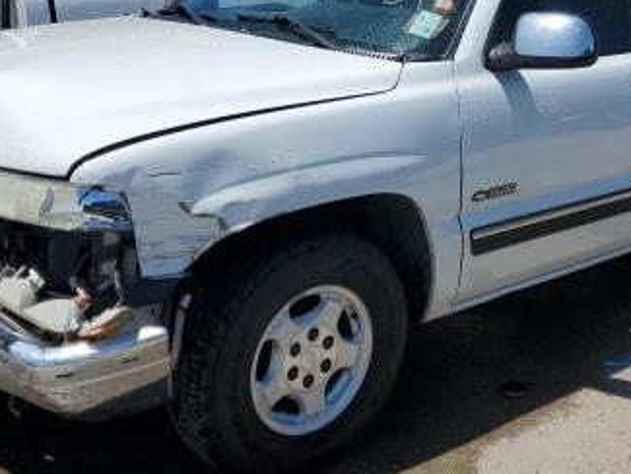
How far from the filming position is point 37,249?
3020 mm

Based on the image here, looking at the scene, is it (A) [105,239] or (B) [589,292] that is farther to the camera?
(B) [589,292]

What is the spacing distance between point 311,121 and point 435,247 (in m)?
0.69

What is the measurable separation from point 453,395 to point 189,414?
1.36 metres

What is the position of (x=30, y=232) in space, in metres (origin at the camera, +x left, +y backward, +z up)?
(0.81, -2.99, 0.02)

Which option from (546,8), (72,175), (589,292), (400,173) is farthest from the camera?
(589,292)

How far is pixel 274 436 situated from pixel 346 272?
1.82 ft

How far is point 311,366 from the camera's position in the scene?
3.33 meters

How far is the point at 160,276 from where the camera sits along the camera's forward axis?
284 centimetres

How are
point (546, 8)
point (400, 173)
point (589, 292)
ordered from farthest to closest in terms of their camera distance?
point (589, 292)
point (546, 8)
point (400, 173)

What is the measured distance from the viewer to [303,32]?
3680mm

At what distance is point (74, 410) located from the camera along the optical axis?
2.83 metres

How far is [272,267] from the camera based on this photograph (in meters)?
3.09

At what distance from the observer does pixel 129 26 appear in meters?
4.14

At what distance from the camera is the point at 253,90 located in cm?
312

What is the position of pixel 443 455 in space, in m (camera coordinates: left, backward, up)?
(-0.45, -3.64, -0.77)

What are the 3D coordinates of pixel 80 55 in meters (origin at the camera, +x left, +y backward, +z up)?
(0.78, -3.46, 0.61)

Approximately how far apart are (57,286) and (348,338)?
982 millimetres

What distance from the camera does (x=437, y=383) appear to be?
4.21 m

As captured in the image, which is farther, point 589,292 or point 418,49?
point 589,292

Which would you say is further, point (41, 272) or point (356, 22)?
point (356, 22)

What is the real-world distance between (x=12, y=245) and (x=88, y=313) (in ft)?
1.28

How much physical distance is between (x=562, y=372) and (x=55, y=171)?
244cm
